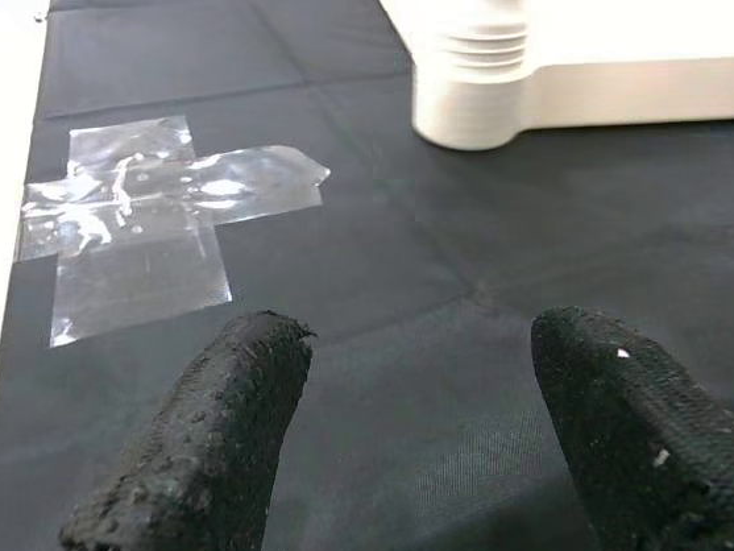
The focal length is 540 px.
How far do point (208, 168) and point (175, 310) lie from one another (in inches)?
3.48

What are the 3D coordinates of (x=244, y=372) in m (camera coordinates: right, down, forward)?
(-0.017, 0.013, 0.074)

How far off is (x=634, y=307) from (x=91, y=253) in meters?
0.202

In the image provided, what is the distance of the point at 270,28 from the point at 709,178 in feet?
0.985

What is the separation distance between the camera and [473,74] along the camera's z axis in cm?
24.0

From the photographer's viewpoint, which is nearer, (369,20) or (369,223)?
(369,223)

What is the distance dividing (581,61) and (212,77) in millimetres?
206

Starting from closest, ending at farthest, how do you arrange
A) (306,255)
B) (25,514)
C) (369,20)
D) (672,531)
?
(672,531), (25,514), (306,255), (369,20)

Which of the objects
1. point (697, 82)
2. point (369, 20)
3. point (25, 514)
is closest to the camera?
point (25, 514)

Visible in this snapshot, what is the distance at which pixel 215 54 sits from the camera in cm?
35.0

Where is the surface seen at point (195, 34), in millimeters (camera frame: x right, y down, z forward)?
(-119, -167, 378)

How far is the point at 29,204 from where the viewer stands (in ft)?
0.751

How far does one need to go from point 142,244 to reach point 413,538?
14.5 cm

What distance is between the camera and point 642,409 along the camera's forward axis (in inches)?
2.56

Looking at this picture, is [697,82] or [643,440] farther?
[697,82]

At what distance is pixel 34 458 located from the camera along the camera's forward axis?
145 mm

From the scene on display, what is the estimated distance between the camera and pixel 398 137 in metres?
0.273

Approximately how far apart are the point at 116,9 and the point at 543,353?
44.7 centimetres

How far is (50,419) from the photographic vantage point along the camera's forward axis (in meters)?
0.154

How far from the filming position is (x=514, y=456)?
151 millimetres

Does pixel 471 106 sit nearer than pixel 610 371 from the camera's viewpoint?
No

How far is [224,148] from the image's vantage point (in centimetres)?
26.1

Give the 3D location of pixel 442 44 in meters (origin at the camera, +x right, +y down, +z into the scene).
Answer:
(0.033, -0.100, 0.236)
